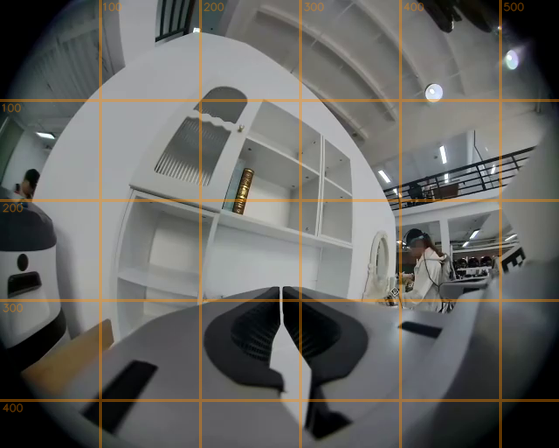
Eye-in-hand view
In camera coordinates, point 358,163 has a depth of 1437 mm.
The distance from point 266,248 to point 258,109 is 768 mm.
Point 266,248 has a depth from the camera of 701 mm.
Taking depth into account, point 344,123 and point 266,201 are 5319 mm apart.
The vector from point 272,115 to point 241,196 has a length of 522 mm.
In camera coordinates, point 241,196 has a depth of 504 mm.
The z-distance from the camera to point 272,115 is 612 mm.
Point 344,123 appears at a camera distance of 3863 mm.
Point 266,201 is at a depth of 734 mm.
